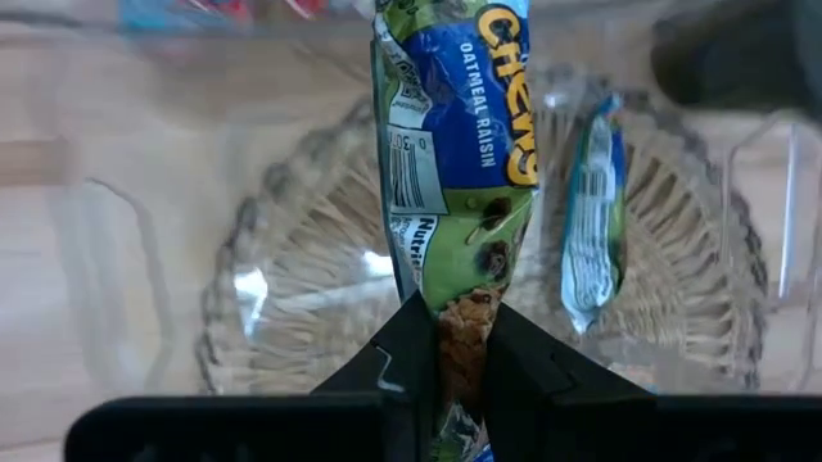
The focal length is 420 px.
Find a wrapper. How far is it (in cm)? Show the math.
Pixel: (457, 153)
Opposite edges: (392, 232), (525, 224)
Span in the image = sqrt((525 - 392)**2 + (232 - 224)**2) = 133 px
Actual span ~ 2.9 cm
Distance = focal length * actual span / span in the image = 420 * 2.9 / 133 = 9.2 cm
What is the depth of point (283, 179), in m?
0.230
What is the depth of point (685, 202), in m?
0.267
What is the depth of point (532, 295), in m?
0.261
